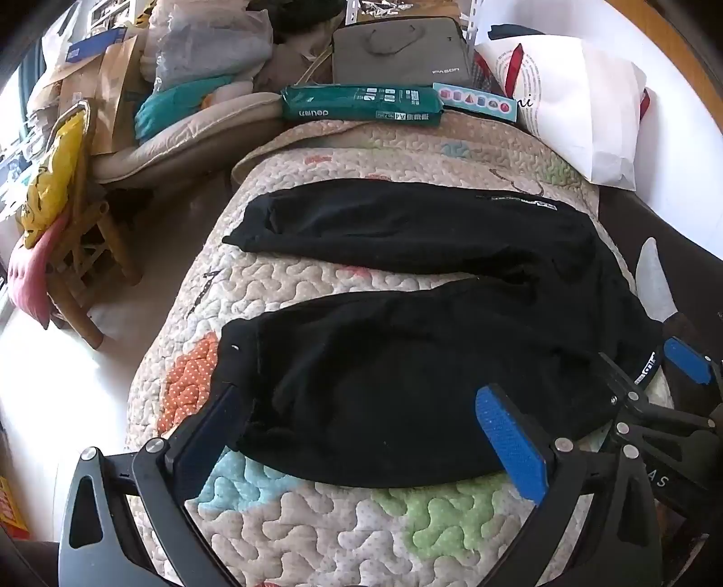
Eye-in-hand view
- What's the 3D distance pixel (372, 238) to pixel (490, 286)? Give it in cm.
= 12.8
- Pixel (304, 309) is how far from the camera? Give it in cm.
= 21.1
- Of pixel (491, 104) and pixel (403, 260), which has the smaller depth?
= pixel (403, 260)
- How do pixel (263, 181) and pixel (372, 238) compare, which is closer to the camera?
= pixel (372, 238)
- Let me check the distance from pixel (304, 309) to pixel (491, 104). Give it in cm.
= 63.7
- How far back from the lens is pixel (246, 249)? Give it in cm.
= 26.3
